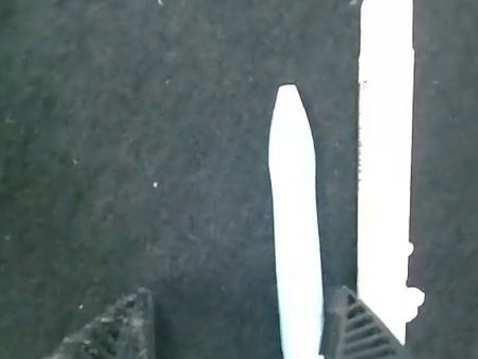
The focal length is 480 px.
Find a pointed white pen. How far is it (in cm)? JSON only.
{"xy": [292, 146], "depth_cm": 12.6}
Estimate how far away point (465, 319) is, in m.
0.14
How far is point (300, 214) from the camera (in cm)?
12.9
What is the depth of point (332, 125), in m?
0.13
